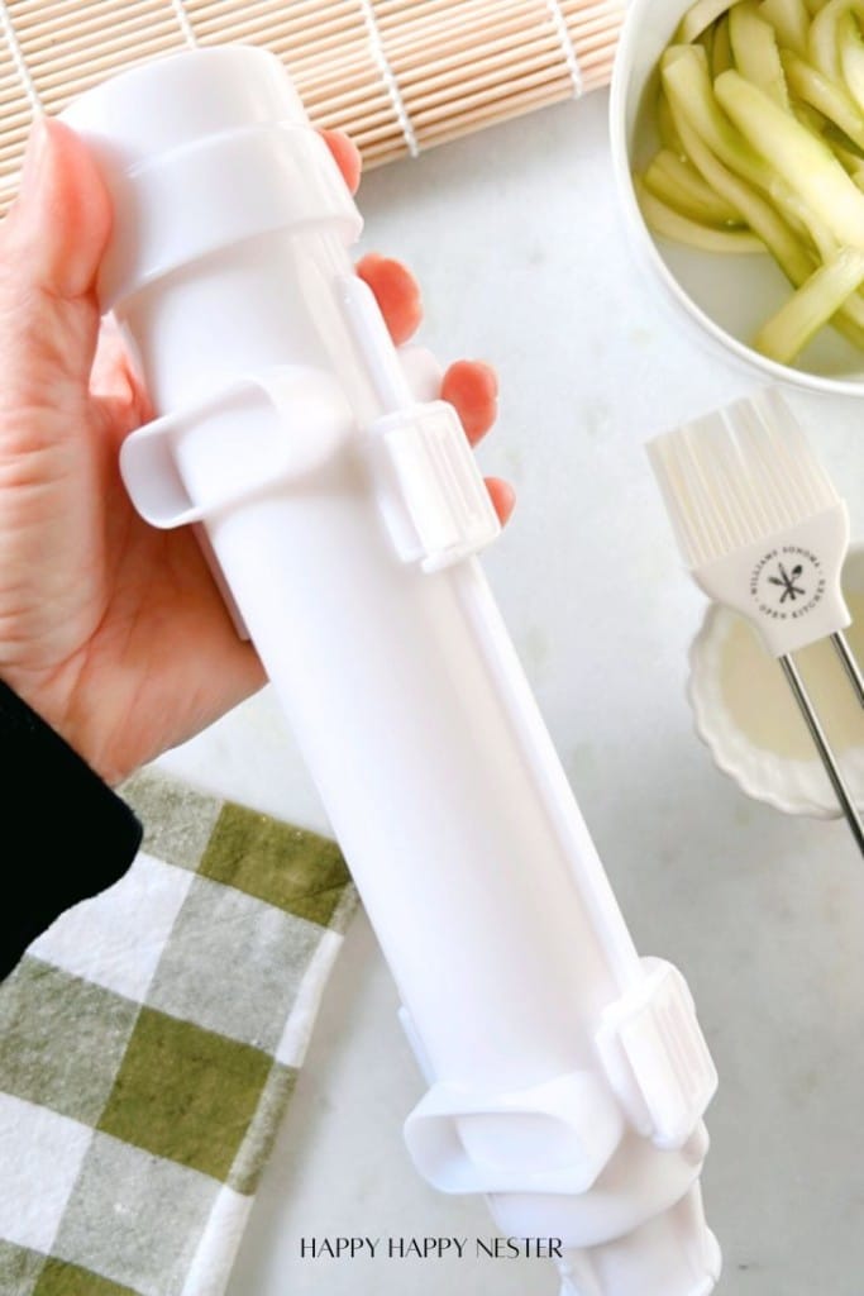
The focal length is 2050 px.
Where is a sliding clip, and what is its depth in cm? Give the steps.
Pixel: (658, 1057)
Endpoints: (644, 959), (671, 1147)
Size in the image = √((671 − 644)² + (1147 − 959)²) = 190 px
Physical size ≈ 4.2 cm
Depth = focal length × physical size / size in the image = 2050 × 4.2 / 190 = 45.3 cm
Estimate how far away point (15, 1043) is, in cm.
58.7
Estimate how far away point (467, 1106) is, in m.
0.456
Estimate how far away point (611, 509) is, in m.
0.591
